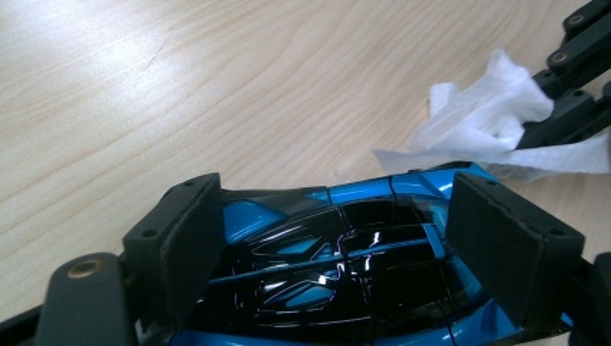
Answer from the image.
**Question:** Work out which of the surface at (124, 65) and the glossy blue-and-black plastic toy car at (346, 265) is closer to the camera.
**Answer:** the glossy blue-and-black plastic toy car at (346, 265)

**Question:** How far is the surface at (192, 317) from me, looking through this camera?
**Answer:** 7.8 cm

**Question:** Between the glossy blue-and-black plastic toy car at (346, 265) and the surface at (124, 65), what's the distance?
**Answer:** 16.8 cm

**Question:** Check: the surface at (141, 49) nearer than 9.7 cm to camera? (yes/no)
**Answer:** no

